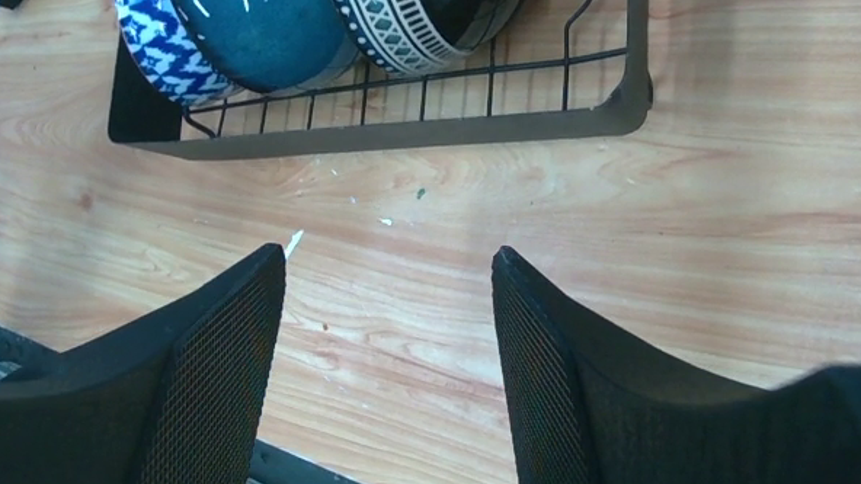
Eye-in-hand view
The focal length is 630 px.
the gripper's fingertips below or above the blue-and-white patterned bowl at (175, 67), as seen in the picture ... below
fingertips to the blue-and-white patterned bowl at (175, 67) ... 209mm
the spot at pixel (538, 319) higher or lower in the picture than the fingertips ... lower
